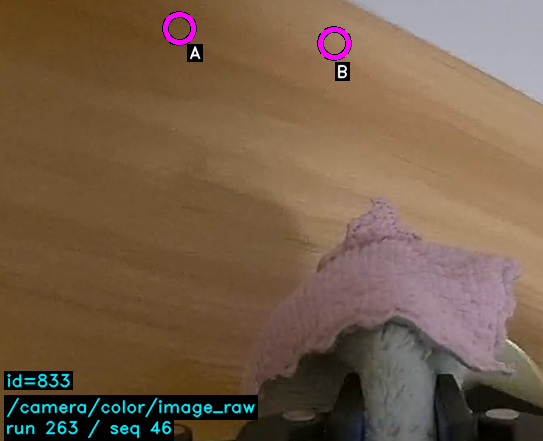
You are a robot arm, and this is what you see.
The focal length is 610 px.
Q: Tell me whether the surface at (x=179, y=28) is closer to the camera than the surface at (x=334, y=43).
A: yes
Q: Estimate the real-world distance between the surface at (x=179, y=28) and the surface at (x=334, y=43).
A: Just about 0.106 meters.
